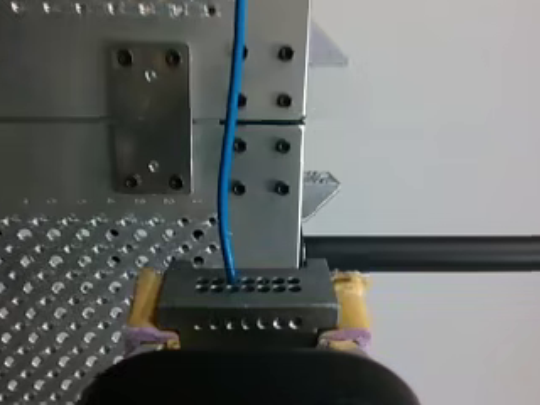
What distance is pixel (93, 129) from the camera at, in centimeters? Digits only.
33.4
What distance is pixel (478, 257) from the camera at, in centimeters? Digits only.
40.7
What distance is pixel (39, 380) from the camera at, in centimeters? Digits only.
37.5
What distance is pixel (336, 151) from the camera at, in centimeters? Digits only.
39.2
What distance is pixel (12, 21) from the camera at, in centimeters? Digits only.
31.5
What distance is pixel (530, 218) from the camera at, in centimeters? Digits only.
41.5
